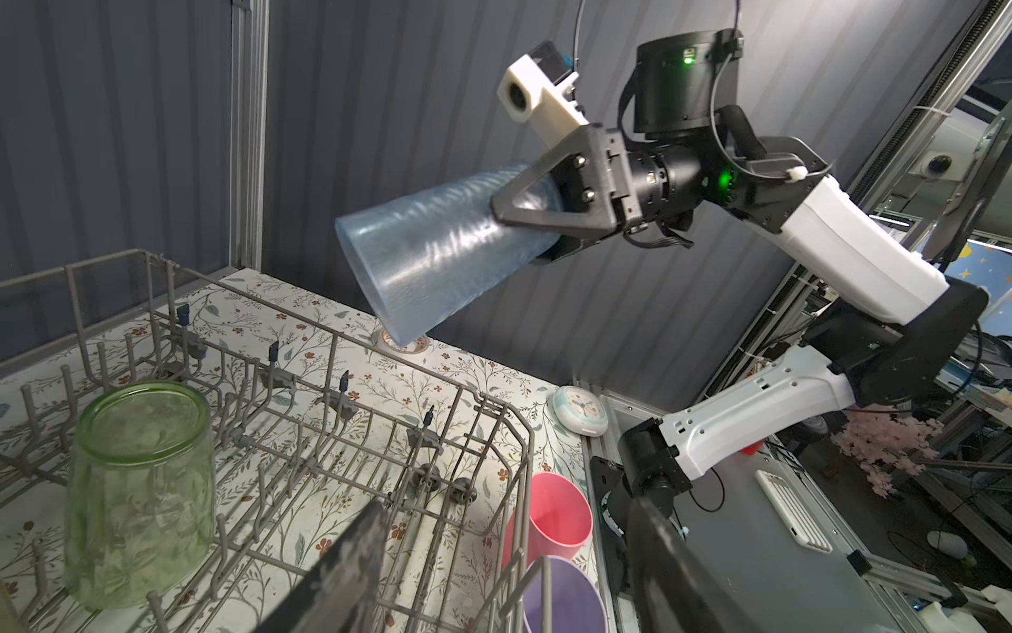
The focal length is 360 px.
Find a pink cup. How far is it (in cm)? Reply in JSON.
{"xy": [560, 508], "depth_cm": 42.1}
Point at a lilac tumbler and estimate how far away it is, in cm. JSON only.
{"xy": [577, 607], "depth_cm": 32.4}
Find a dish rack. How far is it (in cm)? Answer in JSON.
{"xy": [374, 473], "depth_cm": 41.2}
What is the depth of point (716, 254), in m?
0.658
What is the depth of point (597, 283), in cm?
69.8
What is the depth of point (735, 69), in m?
0.272
